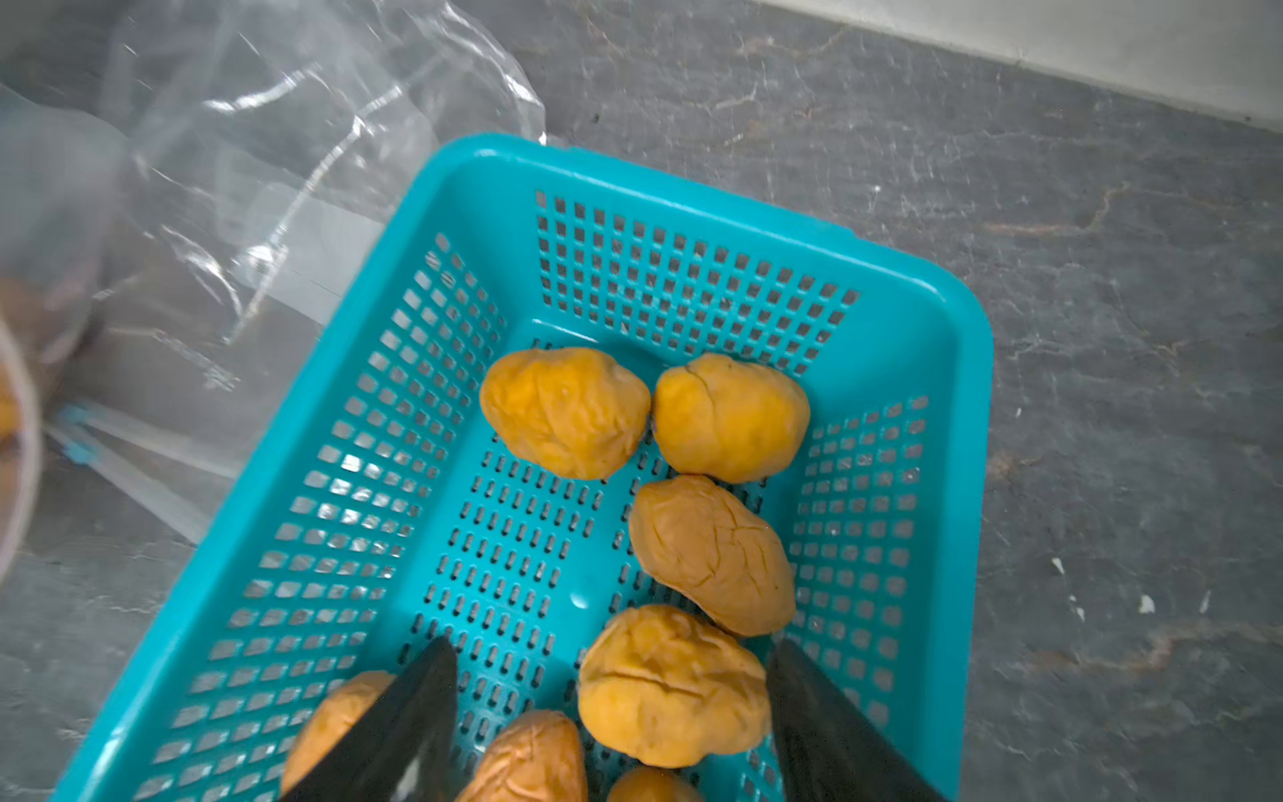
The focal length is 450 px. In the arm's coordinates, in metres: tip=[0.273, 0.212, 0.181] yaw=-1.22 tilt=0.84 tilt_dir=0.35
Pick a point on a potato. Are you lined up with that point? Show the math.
Potato: pixel (674, 703)
Going straight down, the gripper lands at: (622, 622)
Offset right in the image ~ 0.022 m
Offset up in the image ~ -0.027 m
Image right, in the arm's axes = (cos(yaw), sin(yaw)) = (cos(-1.22), sin(-1.22)) = (0.344, -0.939)
Image up, in the arm's axes = (-sin(yaw), cos(yaw)) = (0.939, 0.344)
Move = offset right * image right + offset up * image up = 0.022 * (0.344, -0.939) + (-0.027) * (0.939, 0.344) = (-0.018, -0.030) m
Target = tip + move = (0.273, 0.212) + (-0.018, -0.030) = (0.255, 0.182) m
Distance to move = sqrt((-0.018)**2 + (-0.030)**2) = 0.035 m
Lined up (within 0.02 m)? 0.035 >= 0.02, so no
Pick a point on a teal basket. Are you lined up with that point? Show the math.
Teal basket: pixel (389, 536)
Going straight down, the gripper lands at: (622, 622)
Offset right in the image ~ -0.120 m
Offset up in the image ~ 0.036 m
Image right, in the arm's axes = (cos(yaw), sin(yaw)) = (cos(-1.22), sin(-1.22)) = (0.344, -0.939)
Image up, in the arm's axes = (-sin(yaw), cos(yaw)) = (0.939, 0.344)
Move = offset right * image right + offset up * image up = -0.120 * (0.344, -0.939) + 0.036 * (0.939, 0.344) = (-0.007, 0.125) m
Target = tip + move = (0.273, 0.212) + (-0.007, 0.125) = (0.266, 0.337) m
Distance to move = sqrt((-0.007)**2 + 0.125**2) = 0.125 m
Lined up (within 0.02 m)? 0.125 >= 0.02, so no
